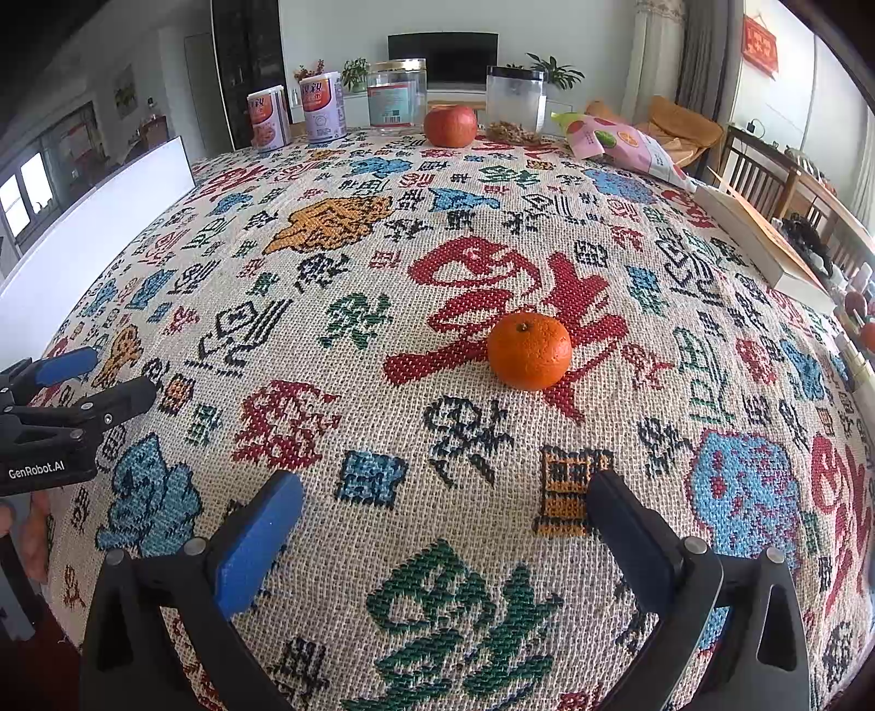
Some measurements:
Query: In this picture, how far from the camera is the beige woven cloth (meters)? Just the number.
Result: 0.166
Query: will need to grip the small orange fruit seen at (526, 347), how wide is it
[meters] Just the number.
Result: 0.033
Query: How far does the small orange fruit seen at (526, 347) lie from the point of view of this shot (meters)? Just the number.
Result: 0.121
Query: What's the z-distance of the snack bag from the camera (meters)? Just the number.
Result: 0.315
